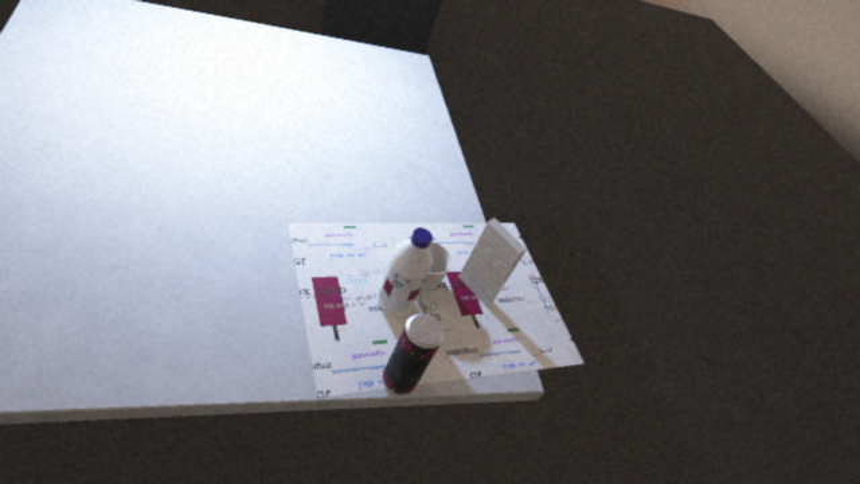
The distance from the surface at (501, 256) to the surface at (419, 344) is 252mm.
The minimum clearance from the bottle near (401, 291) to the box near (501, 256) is 108mm.
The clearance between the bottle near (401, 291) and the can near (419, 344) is 86mm.
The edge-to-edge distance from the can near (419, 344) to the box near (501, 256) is 197mm.
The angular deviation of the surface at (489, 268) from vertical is 0°.
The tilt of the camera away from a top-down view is 46°.
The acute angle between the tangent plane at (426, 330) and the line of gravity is 90°.
